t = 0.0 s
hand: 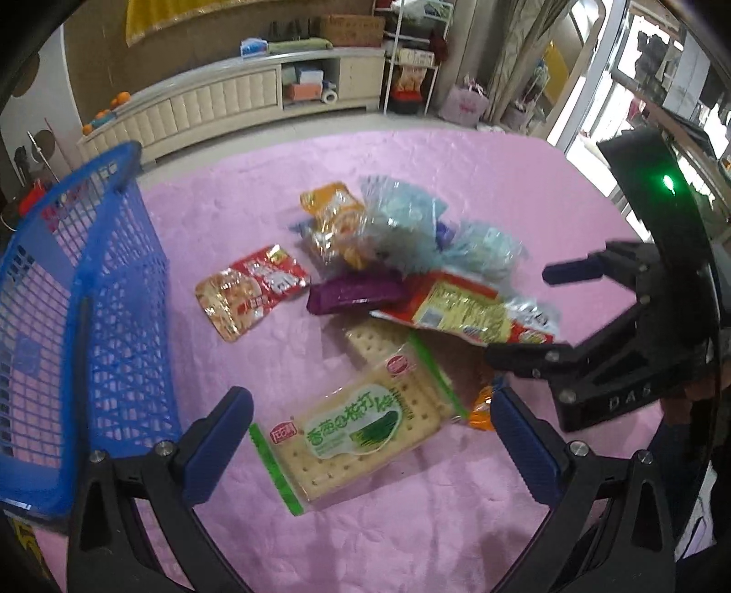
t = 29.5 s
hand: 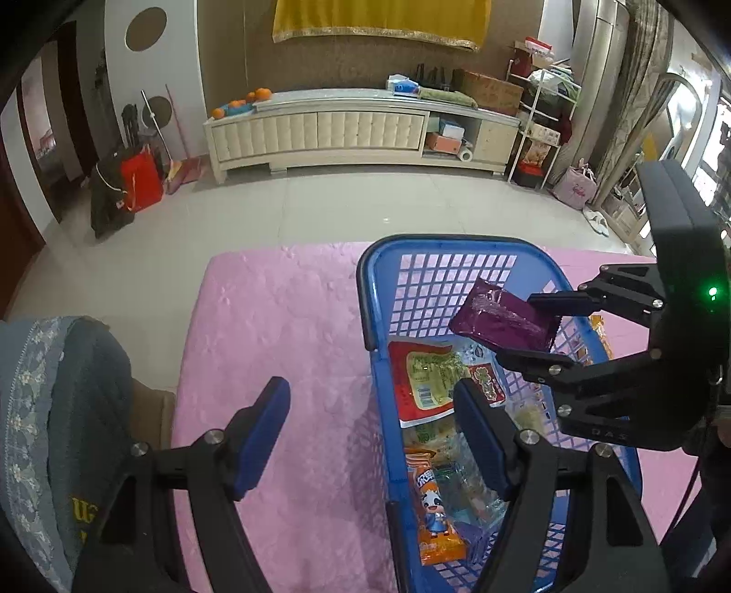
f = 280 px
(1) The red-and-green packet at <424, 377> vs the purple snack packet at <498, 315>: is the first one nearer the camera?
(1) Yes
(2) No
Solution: 2
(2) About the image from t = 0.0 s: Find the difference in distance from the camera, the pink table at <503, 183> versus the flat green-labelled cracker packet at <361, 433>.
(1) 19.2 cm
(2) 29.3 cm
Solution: 1
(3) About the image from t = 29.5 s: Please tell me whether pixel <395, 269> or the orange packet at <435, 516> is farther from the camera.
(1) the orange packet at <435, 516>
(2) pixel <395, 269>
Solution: 2
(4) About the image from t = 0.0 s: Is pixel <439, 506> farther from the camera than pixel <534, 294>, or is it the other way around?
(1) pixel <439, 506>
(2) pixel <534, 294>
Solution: 2
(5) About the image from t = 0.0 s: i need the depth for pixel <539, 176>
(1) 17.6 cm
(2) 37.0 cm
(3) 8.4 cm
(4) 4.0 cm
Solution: 2
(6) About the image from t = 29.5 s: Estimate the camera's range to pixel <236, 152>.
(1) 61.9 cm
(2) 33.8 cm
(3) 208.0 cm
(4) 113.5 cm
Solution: 4
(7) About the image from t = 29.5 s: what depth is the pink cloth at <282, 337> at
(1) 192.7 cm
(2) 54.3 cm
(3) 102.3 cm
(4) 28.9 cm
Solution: 4
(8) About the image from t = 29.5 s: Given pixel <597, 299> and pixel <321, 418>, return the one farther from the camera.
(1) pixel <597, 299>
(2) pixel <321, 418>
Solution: 2
